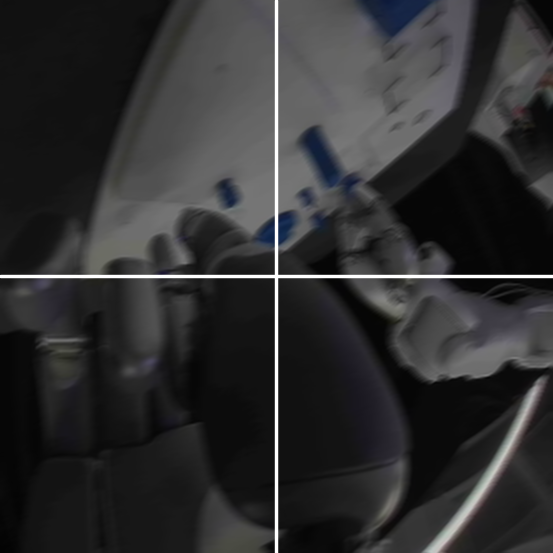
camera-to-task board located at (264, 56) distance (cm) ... 9.5
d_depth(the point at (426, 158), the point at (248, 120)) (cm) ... 34.6
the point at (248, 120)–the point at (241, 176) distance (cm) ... 4.7
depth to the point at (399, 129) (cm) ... 26.2
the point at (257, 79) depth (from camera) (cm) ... 10.5
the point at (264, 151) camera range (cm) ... 15.9
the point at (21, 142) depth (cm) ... 6.2
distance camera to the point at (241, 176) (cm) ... 16.8
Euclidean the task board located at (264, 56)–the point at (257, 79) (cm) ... 1.1
